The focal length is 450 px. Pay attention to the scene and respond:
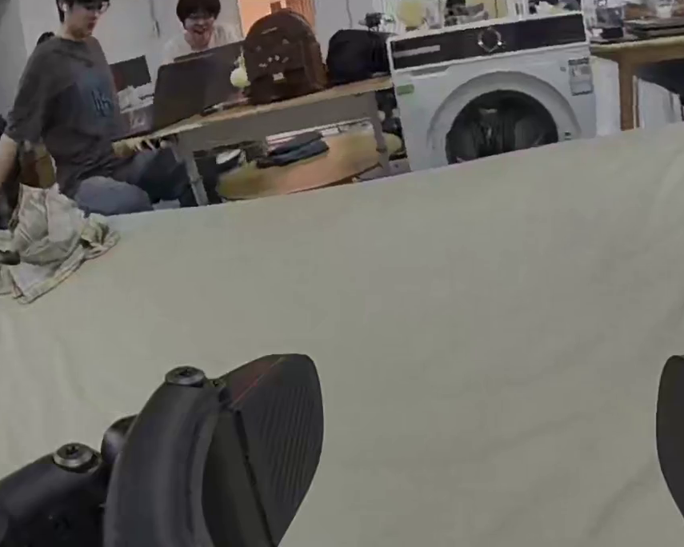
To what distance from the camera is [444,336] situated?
1.432 ft

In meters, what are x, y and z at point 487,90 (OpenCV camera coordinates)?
(0.396, -0.509, 1.151)

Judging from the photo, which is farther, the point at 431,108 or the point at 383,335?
the point at 431,108

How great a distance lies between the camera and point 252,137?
1.49m

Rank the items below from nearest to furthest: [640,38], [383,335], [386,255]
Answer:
[383,335], [386,255], [640,38]

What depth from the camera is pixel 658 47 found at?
929mm

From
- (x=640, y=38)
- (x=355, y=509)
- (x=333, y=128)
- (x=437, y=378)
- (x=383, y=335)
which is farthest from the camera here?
(x=333, y=128)

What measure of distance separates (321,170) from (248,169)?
48.0cm

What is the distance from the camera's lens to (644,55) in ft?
3.17

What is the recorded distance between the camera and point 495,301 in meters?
0.46

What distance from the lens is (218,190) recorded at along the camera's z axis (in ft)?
5.82

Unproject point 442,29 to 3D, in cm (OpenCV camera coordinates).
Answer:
(25.3, -66.5, 110.2)

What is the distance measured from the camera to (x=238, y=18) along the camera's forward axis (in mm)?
5630

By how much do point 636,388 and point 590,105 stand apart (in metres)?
1.10

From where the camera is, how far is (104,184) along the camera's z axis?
61.20 inches

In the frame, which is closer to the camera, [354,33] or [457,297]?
[457,297]

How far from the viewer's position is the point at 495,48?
1080mm

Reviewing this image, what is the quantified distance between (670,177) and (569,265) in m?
0.29

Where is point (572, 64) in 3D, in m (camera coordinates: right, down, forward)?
(0.626, -0.574, 1.047)

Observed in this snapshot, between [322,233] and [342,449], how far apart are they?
0.45m

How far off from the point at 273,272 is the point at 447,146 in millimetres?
832

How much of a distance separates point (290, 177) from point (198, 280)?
103.4 centimetres

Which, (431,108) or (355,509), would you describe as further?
(431,108)
